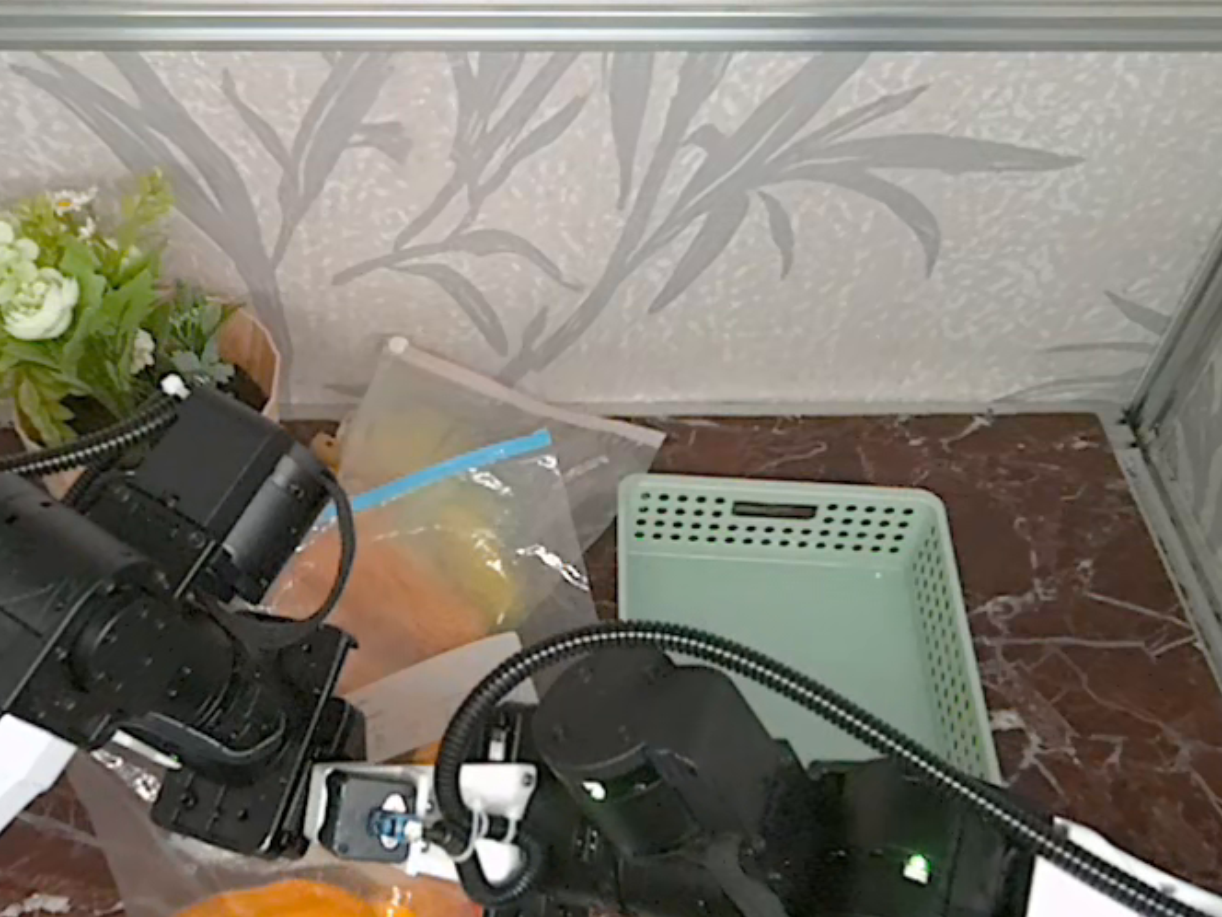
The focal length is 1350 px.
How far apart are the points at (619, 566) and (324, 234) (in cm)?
37.5
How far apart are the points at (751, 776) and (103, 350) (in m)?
0.629
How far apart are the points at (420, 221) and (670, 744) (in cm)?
75.3
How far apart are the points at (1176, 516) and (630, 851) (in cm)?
94.9
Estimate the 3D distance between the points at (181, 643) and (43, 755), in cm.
6.2
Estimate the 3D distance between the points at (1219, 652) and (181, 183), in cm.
91.7
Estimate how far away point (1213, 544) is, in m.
1.187
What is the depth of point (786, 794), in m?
0.485
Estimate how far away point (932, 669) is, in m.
1.032
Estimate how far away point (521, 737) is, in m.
0.560
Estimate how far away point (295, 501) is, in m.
0.518
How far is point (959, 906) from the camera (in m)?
0.445
